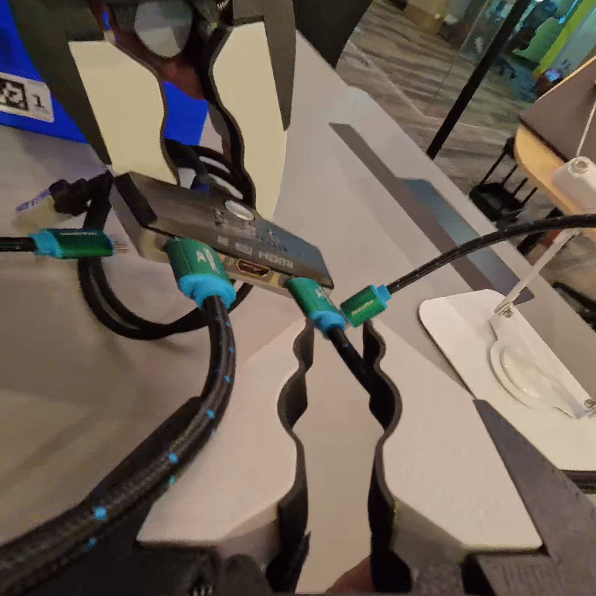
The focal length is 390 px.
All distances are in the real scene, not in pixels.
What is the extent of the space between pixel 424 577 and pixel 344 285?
34.0 cm

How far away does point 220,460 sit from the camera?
0.076m

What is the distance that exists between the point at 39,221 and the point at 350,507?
0.911 feet

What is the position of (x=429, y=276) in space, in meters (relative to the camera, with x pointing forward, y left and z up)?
(0.452, -0.157, 0.021)

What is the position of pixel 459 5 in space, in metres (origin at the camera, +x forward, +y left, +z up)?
(5.324, -2.052, 3.553)

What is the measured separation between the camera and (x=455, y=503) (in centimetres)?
6.2

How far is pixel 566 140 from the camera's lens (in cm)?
30.5

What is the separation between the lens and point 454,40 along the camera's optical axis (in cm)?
540.9

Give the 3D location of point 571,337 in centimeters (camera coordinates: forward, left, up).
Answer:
(47.6, -36.4, -5.4)

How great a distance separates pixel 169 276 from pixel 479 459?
0.937 ft

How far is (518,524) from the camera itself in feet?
0.187

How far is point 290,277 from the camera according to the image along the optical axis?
0.177 m

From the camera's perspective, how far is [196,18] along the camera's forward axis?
18.6cm

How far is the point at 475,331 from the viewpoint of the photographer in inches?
15.83

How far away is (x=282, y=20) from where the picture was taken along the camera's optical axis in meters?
0.180

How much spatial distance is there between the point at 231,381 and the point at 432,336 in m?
0.315

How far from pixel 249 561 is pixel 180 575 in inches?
0.41
